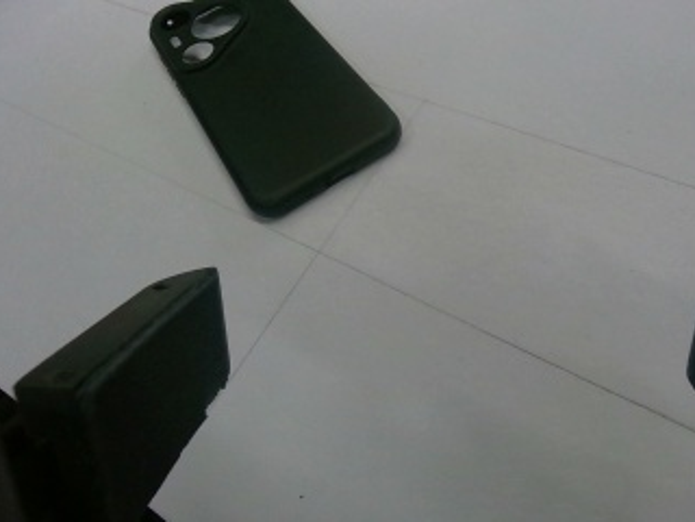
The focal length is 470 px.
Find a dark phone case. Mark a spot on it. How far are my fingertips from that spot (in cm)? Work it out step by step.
Where the fingertips would meet: pixel (449, 288), depth ≈ 11.2 cm
Dark phone case: pixel (298, 125), depth ≈ 22.2 cm
Forward = object depth - fingertip depth = 22.2 - 11.2 = 11.0 cm
Right of the fingertips ≈ -6.2 cm
Down from the fingertips ≈ -7.0 cm
Distance = √(forward² + right² + down²) = √(11.0² + (-6.2)² + (-7.0)²) = 14.4 cm
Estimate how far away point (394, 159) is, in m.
0.217
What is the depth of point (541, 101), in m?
0.222
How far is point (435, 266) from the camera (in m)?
0.190
